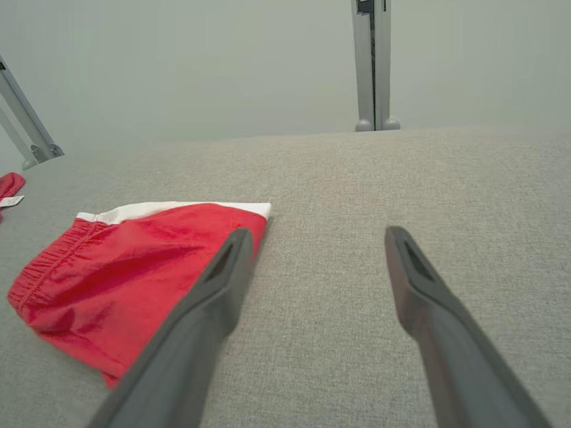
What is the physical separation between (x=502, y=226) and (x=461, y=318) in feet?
0.793

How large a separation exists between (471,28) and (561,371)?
2.206ft

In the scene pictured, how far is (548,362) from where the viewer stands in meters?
0.184

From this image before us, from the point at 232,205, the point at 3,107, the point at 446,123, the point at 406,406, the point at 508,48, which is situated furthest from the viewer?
the point at 3,107

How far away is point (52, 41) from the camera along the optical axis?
877mm

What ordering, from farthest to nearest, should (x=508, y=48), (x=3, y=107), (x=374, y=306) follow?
(x=3, y=107) > (x=508, y=48) > (x=374, y=306)

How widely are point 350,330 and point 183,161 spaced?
0.353 meters

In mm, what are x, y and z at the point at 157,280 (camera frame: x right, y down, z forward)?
(-90, 48, 242)

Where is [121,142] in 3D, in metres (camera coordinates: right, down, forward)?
(-0.491, -0.215, 1.029)

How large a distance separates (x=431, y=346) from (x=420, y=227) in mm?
229

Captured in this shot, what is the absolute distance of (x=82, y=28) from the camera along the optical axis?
836 mm

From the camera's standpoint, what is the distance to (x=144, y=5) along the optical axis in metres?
0.767

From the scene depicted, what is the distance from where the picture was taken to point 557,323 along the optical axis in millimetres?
199

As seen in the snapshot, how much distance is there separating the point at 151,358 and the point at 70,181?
532 millimetres

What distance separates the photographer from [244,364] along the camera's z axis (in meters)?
0.225

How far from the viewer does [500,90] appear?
2.220 feet

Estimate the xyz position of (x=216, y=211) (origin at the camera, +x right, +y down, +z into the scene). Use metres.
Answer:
(-0.059, -0.002, 0.295)

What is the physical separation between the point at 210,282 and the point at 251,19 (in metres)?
0.785

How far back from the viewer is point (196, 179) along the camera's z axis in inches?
16.84

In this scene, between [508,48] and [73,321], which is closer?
[73,321]

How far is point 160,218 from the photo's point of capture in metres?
0.288

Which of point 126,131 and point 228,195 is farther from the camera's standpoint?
point 126,131

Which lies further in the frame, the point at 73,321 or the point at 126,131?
the point at 126,131
